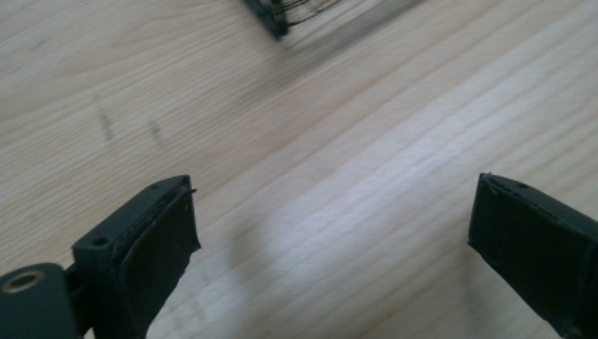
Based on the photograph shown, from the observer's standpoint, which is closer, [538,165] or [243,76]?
[538,165]

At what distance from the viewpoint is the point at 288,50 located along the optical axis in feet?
0.53

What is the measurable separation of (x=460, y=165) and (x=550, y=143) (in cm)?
3.8

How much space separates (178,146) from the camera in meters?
0.15

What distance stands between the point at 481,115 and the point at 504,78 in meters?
0.02

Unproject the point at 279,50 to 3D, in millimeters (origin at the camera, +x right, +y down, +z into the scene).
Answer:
(-10, -63, 161)

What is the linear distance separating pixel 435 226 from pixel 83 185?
0.541 ft

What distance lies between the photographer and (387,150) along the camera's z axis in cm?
13.5

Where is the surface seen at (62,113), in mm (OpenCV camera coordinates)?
(-131, -31, 168)

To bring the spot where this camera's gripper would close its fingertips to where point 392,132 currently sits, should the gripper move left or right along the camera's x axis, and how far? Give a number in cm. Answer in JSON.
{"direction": "right", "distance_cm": 3.2}

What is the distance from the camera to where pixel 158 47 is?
17.5 centimetres

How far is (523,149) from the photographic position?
0.13 m

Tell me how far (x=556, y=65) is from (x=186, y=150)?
0.17 meters

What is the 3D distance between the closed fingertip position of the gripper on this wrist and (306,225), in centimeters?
2.4

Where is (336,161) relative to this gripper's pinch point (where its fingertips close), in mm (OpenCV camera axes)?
(7, -11, 23)

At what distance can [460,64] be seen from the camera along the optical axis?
5.64 inches

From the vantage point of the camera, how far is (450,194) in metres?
0.12

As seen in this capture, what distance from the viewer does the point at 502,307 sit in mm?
110

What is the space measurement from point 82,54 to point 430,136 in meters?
0.20

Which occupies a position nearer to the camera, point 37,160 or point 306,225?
point 306,225

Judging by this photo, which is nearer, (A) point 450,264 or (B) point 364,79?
(A) point 450,264

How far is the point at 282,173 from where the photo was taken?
5.45 inches

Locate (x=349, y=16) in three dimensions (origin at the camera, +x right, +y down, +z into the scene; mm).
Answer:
(26, -81, 162)

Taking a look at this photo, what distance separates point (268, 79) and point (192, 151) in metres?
0.05

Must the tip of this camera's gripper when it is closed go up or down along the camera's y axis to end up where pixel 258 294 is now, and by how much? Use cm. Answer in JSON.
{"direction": "down", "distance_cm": 4.3}
